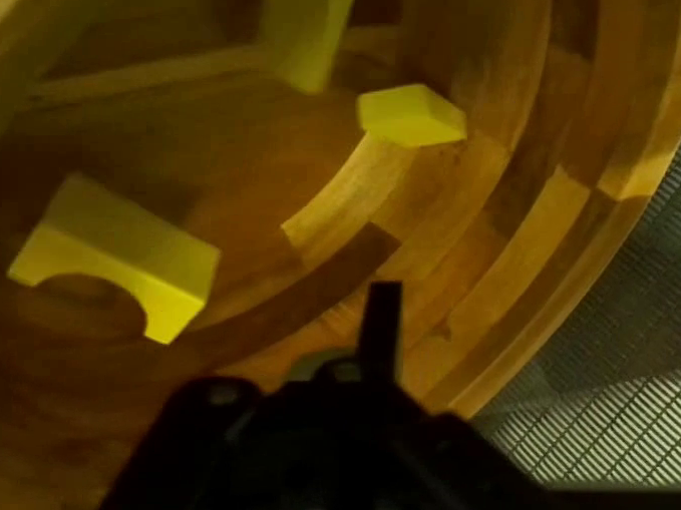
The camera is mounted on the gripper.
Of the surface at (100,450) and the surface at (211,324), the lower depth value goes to the surface at (100,450).
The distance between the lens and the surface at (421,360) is 32.1 cm.
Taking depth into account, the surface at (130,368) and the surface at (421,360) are 11.8 cm apart.
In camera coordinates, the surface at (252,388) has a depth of 11.5 cm.
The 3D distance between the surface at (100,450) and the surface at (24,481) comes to 3.7 cm.
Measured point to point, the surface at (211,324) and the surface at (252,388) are 21.3 cm apart.
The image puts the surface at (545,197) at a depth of 29.0 cm.
